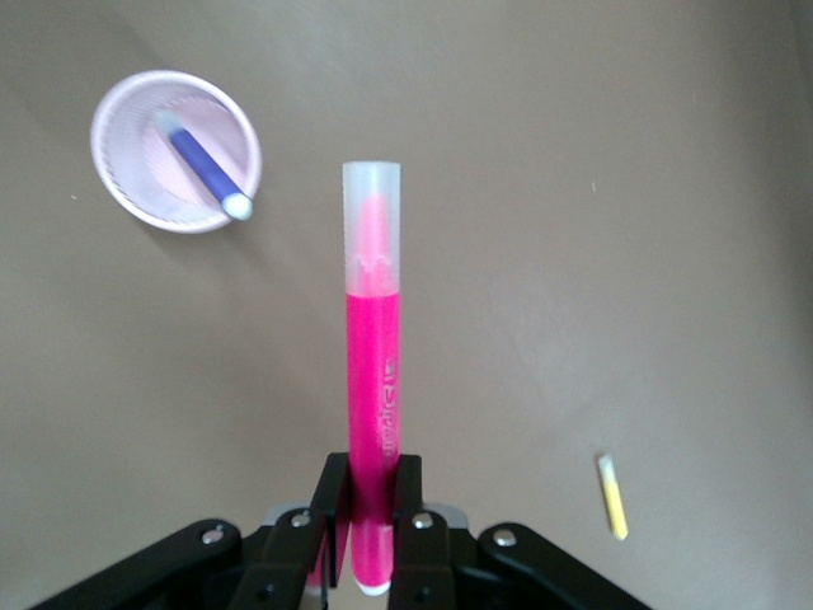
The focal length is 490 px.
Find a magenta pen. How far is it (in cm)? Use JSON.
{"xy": [372, 356], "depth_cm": 12.9}
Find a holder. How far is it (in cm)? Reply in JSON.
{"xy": [128, 120], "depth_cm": 30.2}
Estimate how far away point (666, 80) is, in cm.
46.1
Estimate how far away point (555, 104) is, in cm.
44.0
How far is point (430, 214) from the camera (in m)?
0.441
